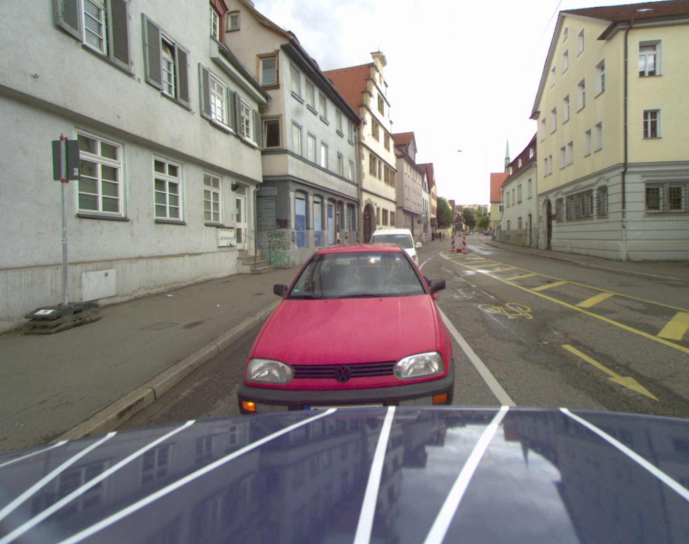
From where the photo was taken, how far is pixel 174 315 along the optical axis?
7.28m

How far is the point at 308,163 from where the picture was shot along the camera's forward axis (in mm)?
15974

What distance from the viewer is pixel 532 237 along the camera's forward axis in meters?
27.7

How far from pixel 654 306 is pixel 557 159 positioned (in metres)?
18.1

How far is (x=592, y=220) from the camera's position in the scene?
16.4 meters

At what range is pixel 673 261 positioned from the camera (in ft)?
43.2

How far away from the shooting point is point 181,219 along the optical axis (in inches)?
387

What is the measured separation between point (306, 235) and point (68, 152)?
11.0 metres

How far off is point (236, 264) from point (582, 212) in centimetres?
1906

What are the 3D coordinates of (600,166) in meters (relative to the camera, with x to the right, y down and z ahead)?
(13.11, -5.32, 14.98)

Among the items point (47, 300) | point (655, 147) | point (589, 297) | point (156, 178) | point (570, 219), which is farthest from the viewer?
point (570, 219)

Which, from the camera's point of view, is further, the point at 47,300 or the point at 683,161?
the point at 683,161

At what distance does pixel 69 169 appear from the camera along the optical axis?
5.72 m

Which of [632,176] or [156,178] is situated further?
[632,176]

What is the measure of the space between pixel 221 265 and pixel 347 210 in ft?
36.7

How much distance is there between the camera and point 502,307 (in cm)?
702

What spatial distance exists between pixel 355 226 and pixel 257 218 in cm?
960

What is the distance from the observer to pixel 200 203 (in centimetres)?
1054

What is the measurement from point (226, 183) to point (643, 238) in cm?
1782

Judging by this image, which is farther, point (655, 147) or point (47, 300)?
point (655, 147)

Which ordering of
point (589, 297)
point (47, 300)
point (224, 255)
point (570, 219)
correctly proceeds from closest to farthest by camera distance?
point (47, 300)
point (589, 297)
point (224, 255)
point (570, 219)

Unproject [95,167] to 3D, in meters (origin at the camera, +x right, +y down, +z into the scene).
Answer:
(-4.82, -2.10, 7.23)

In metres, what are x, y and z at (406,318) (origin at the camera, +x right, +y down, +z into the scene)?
(0.59, 0.42, 3.09)
